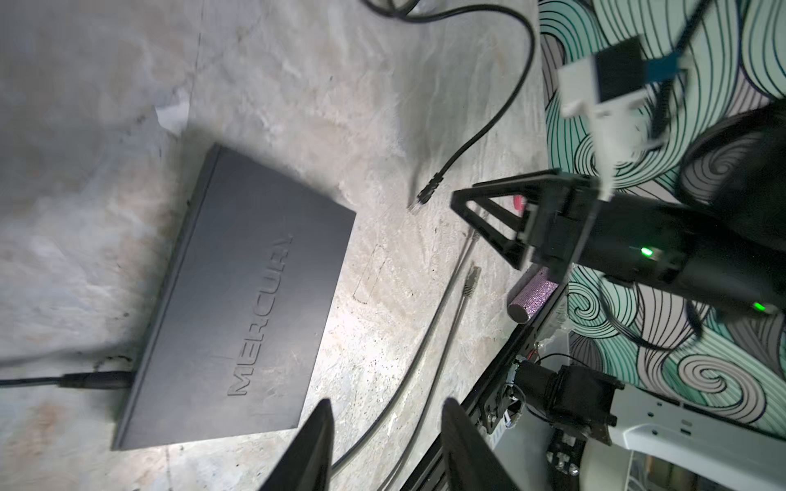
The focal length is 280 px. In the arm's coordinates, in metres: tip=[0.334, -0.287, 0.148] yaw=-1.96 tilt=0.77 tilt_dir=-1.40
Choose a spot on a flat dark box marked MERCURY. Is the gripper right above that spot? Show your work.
Flat dark box marked MERCURY: pixel (251, 293)
Where the gripper would land: (270, 321)
Gap right in the picture ≈ -0.011 m
Gap up in the picture ≈ 0.019 m
Picture right, in the arm's axes = (cos(yaw), sin(yaw)) = (cos(-1.96), sin(-1.96)) = (-0.379, -0.925)
Picture up, in the arm's axes = (-sin(yaw), cos(yaw)) = (0.925, -0.379)
Move = gap right * picture right + gap up * picture up = -0.011 * (-0.379, -0.925) + 0.019 * (0.925, -0.379) = (0.022, 0.003) m
Target = tip + move = (0.334, -0.287) + (0.022, 0.003) = (0.356, -0.284) m
Distance to move = sqrt(0.022^2 + 0.003^2) = 0.022 m
Lined up (within 0.02 m)? 0.022 >= 0.02, so no
